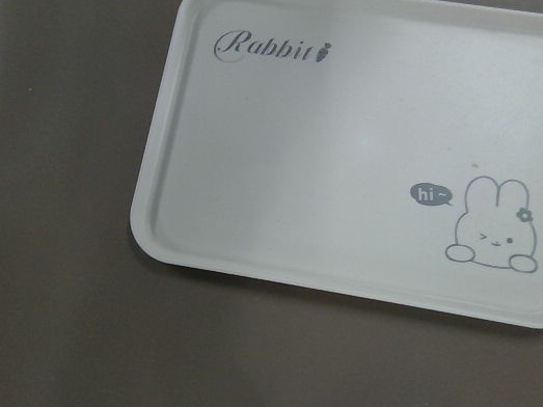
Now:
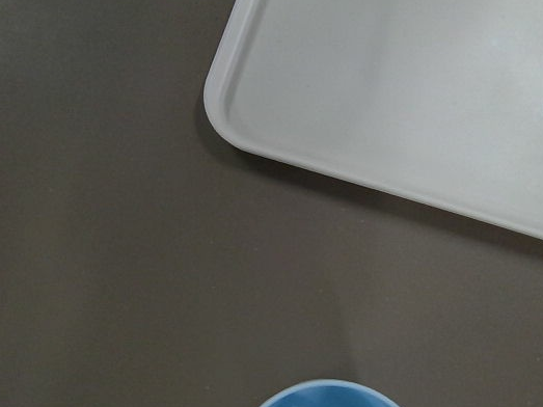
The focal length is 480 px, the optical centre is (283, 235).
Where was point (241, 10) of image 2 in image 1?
[154, 143]
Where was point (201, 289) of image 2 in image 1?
[147, 382]
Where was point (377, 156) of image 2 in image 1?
[278, 251]
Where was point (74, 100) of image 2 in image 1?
[26, 235]
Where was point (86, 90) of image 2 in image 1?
[35, 226]
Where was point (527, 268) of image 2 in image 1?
[409, 329]
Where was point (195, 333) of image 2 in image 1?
out of view
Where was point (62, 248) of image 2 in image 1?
[31, 363]
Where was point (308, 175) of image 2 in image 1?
[224, 275]
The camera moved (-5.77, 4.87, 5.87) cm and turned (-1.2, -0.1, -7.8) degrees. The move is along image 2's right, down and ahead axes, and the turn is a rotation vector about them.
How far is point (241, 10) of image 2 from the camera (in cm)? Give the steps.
Same point in image 1: (154, 143)
Lens distortion: small
Without the rotation = (154, 143) rotated by (1.2, 0.1, 7.8) degrees = (169, 116)
Shift in y = 116 - 10 = 106 px
Pixels from centre = 116 - 235 = -119 px
Depth = (focal length * move down - pixels from centre * move ahead) / shift = (480 * 4.87 - (-119) * 5.87) / 106 = (2337.6 - (-698.53)) / 106 = 3036.13 / 106 = 28.6 cm
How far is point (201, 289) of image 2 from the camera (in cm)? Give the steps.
Same point in image 1: (147, 382)
Lens distortion: small
Without the rotation = (147, 382) rotated by (1.2, 0.1, 7.8) degrees = (131, 351)
Shift in x = 131 - 201 = -70 px
Pixels from centre = 131 - 283 = -152 px
Depth = (focal length * move right - pixels from centre * move ahead) / shift = (480 * (-5.77) - (-152) * 5.87) / (-70) = (-2769.6 - (-892.24)) / (-70) = -1877.36 / (-70) = 26.8 cm
